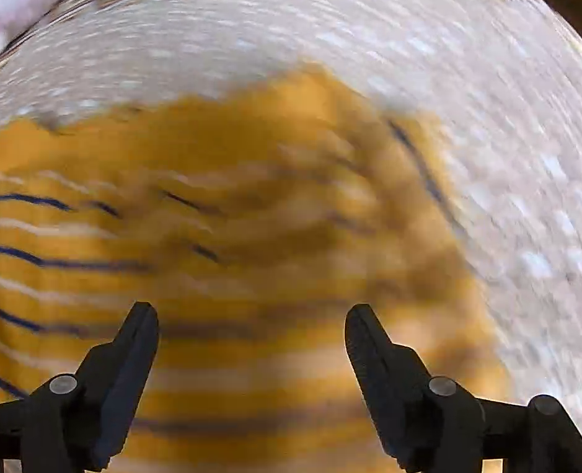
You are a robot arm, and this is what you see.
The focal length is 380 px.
From the lens, the point at column 452, row 317 is about 15.7 centimetres away.
The actual distance between the point at column 138, row 95 and the point at column 450, row 353 is close to 31.5 centimetres.
Along the optical axis, the point at column 138, row 95 is offset behind the point at column 313, row 104 by 8.5 centimetres.
The picture puts the point at column 297, row 266 at a depth of 17.3 centimetres.
